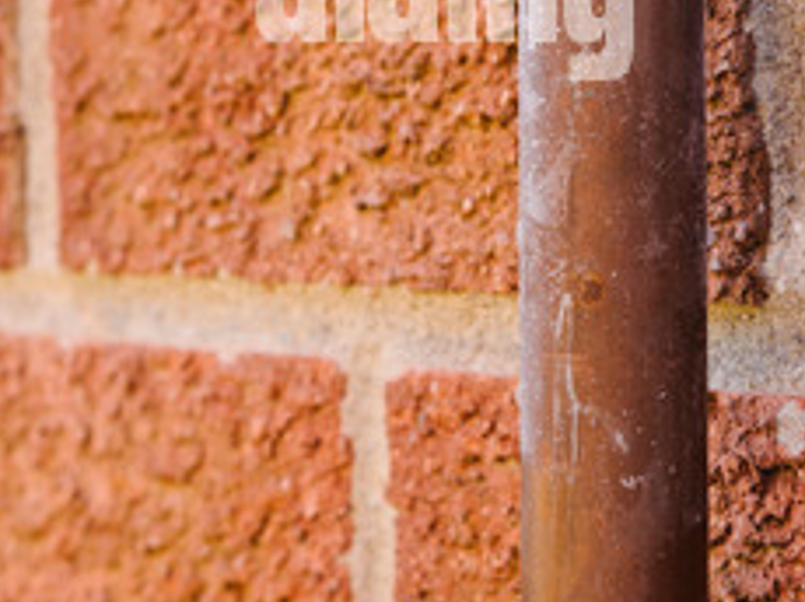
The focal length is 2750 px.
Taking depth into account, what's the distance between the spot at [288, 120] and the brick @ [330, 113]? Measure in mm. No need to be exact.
about 9 mm
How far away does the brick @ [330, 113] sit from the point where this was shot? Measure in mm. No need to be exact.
about 421 mm
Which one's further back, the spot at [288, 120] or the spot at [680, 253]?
the spot at [288, 120]
